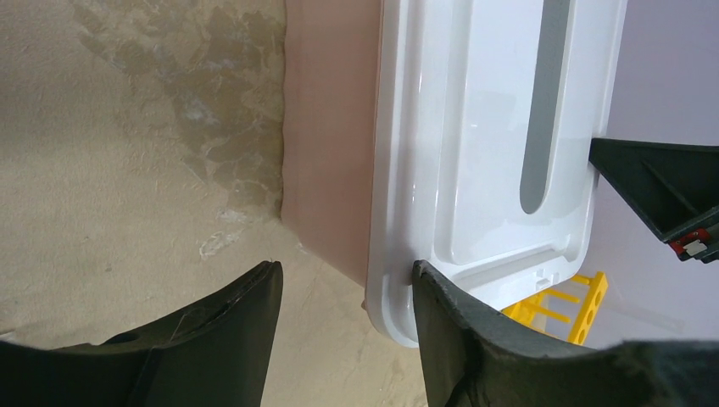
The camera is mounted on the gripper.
end effector tip to the lid at 498,67 distance:
4.4 in.
